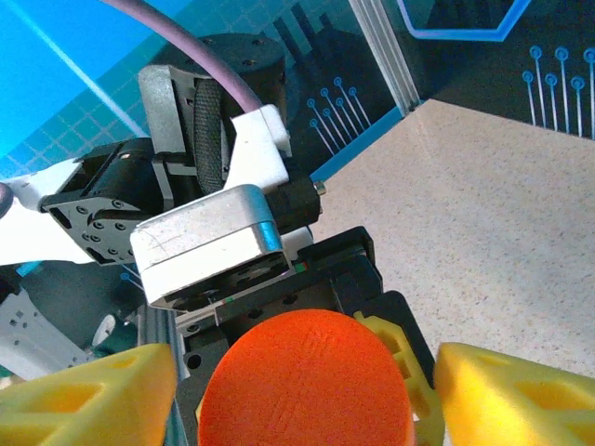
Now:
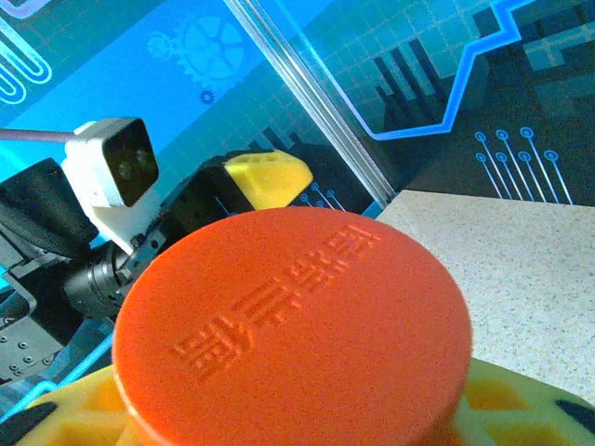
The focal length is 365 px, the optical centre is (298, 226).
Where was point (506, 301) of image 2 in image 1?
[512, 230]
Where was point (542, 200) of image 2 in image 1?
[578, 134]
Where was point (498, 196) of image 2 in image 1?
[532, 122]
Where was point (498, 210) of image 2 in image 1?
[528, 137]
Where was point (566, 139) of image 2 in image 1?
out of view
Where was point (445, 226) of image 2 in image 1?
[468, 145]
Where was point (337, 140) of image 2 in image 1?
[371, 31]
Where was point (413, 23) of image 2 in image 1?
out of view
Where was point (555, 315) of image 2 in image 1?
[557, 251]
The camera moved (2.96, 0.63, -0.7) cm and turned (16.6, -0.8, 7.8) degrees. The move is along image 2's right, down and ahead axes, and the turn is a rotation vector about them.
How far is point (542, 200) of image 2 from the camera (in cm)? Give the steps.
In image 1: (578, 134)
Lens distortion: small
Without the rotation = (578, 134) rotated by (-16.6, 0.8, -7.8) degrees = (566, 205)
Shift in x = 566 − 542 = 24 px
Pixels from centre = 566 − 298 = 268 px
Depth = (focal length × move right − pixels from centre × move ahead) ÷ shift = (365 × 2.96 − 268 × (-0.7)) ÷ 24 = (1080.4 − (-187.6)) ÷ 24 = 1268 ÷ 24 = 52.8 cm
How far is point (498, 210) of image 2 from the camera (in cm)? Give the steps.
In image 1: (528, 137)
Lens distortion: small
Without the rotation = (528, 137) rotated by (-16.6, 0.8, -7.8) degrees = (519, 214)
Shift in x = 519 − 498 = 21 px
Pixels from centre = 519 − 298 = 221 px
Depth = (focal length × move right − pixels from centre × move ahead) ÷ shift = (365 × 2.96 − 221 × (-0.7)) ÷ 21 = (1080.4 − (-154.7)) ÷ 21 = 1235.1 ÷ 21 = 58.8 cm
